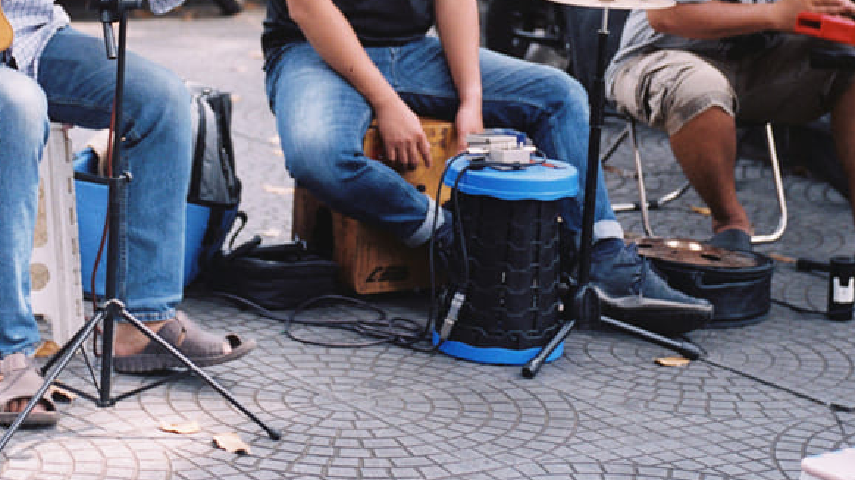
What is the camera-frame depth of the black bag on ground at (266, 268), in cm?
473.0
